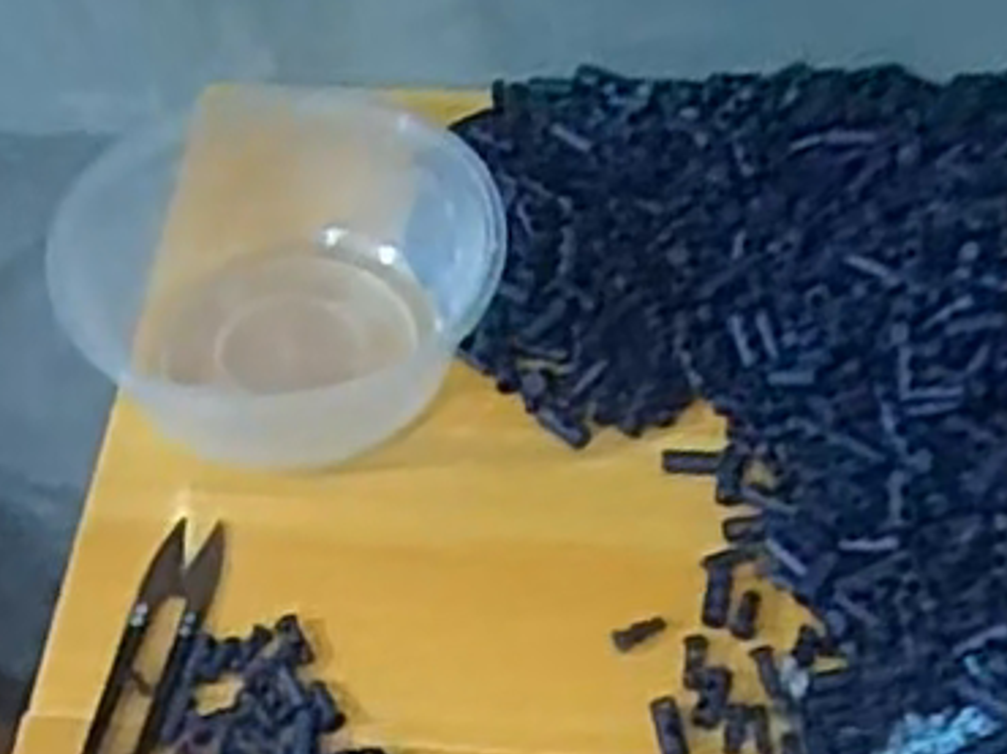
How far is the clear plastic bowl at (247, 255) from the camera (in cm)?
58.8
